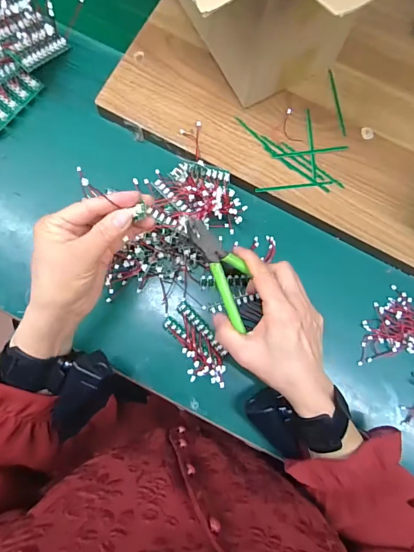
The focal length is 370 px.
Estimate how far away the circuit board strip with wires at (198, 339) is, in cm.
38.8
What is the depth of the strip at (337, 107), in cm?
44.3
